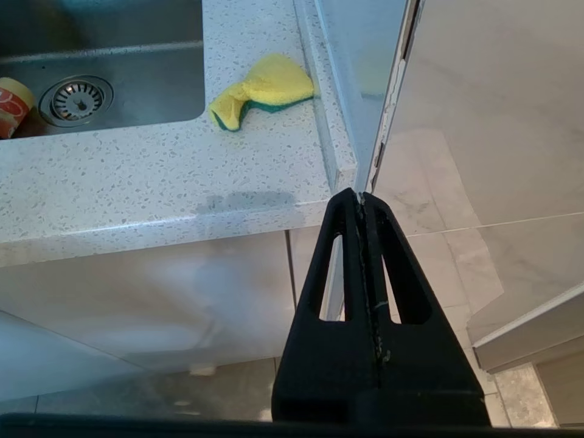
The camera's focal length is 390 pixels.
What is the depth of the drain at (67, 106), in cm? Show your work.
Actual size: about 11.5 cm
Edge pixels: (46, 121), (104, 80)
Apparent size = sqrt((104 - 46)^2 + (121 - 80)^2) = 71 px
Distance = focal length * actual size / apparent size = 390 * 11.5 / 71 = 63.2 cm
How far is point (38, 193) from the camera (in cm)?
31.2
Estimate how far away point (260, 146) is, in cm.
34.6
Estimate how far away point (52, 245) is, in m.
0.302
